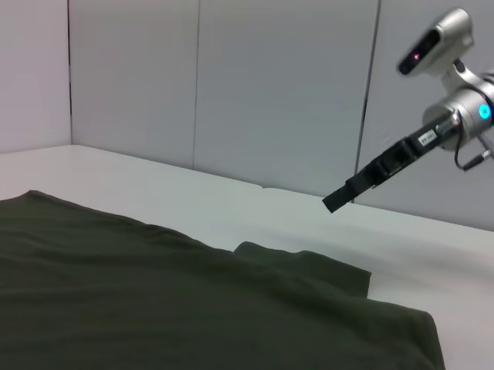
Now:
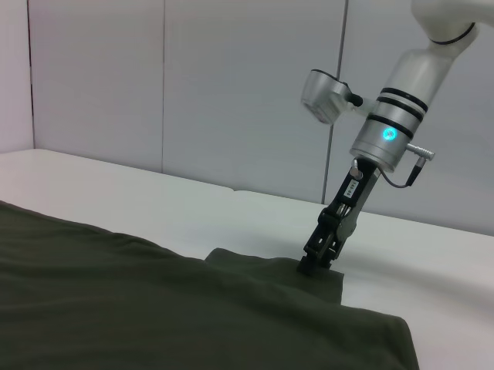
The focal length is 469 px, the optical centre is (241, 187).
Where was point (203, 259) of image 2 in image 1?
[232, 251]
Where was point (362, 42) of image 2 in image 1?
[394, 42]
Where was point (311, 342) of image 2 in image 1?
[336, 332]
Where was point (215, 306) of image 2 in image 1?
[243, 295]
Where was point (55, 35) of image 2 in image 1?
[94, 35]
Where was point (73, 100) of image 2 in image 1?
[110, 98]
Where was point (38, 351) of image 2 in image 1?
[77, 329]
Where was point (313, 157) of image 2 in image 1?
[343, 156]
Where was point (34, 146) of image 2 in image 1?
[71, 142]
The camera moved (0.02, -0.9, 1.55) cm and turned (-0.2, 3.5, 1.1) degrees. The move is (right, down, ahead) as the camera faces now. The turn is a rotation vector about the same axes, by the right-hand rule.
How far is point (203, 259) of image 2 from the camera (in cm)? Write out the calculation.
Same point in image 1: (232, 251)
Lens distortion: small
With the camera's turn undone = (232, 251) rotated by (0.2, -3.5, -1.1) degrees = (205, 250)
Parallax in y = 250 - 259 = -9 px, too small to triangulate
Depth by eye ≈ 60.4 cm
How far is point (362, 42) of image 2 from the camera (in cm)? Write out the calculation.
Same point in image 1: (394, 42)
Lens distortion: small
With the camera's turn undone = (394, 42) rotated by (0.2, -3.5, -1.1) degrees = (360, 40)
Parallax in x = 360 - 362 = -2 px, too small to triangulate
Depth by eye ≈ 79.4 cm
